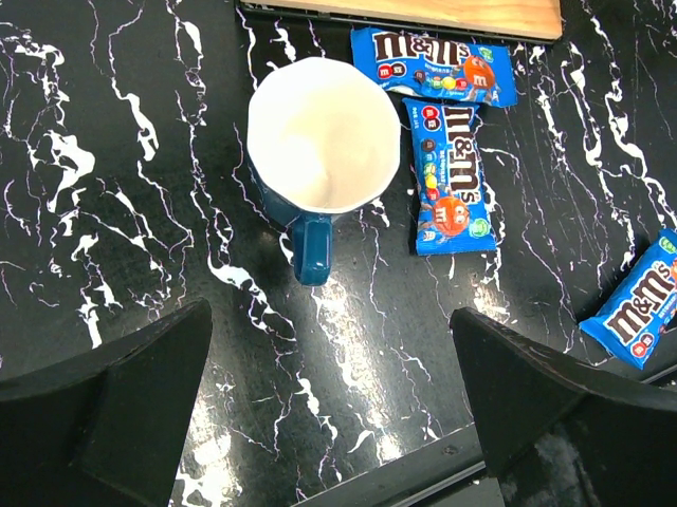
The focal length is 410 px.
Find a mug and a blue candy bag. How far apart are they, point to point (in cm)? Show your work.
Mug: pixel (323, 131), depth ≈ 23.9 cm
Blue candy bag: pixel (421, 66), depth ≈ 32.9 cm
Difference in the image plane ≈ 11.0 cm
Depth difference = 32.9 − 23.9 = 9.0 cm
Straight-line distance = √(difference in the image plane² + depth difference²) = √(11.0² + 9.0²) = 14.2 cm
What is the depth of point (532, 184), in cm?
36.7
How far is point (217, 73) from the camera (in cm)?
31.9
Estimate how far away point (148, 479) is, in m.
0.098
